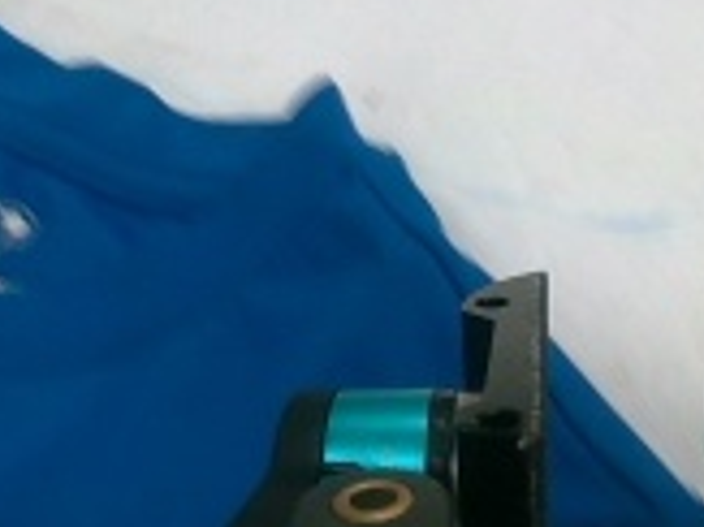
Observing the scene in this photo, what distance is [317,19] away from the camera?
7.91 inches

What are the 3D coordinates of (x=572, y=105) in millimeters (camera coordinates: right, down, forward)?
(40, -29, 171)

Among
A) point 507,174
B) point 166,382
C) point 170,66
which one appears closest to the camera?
point 166,382

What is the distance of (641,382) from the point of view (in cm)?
13.4

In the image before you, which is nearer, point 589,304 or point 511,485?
point 511,485

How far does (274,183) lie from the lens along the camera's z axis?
0.507ft

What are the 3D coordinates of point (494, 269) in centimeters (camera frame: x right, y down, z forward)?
(2.3, 0.1, 15.3)

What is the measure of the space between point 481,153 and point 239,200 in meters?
0.043

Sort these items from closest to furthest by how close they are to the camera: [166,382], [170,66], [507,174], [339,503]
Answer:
1. [339,503]
2. [166,382]
3. [507,174]
4. [170,66]

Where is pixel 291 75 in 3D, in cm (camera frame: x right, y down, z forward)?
(-1.0, -3.6, 19.2)

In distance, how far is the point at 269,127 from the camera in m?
0.177

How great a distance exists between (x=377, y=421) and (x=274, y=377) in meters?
0.051

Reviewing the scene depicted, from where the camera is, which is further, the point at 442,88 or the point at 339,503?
the point at 442,88

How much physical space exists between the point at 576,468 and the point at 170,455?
57 mm

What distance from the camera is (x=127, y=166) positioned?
0.573ft

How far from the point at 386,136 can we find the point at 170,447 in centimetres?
7.0

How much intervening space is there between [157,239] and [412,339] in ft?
0.183

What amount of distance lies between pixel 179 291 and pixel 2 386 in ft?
0.099

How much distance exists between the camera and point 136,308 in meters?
0.155

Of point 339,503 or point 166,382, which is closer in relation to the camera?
point 339,503

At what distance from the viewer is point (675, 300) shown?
141 millimetres

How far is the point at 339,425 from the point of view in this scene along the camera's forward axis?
8.9 centimetres

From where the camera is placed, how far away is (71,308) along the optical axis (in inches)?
6.28
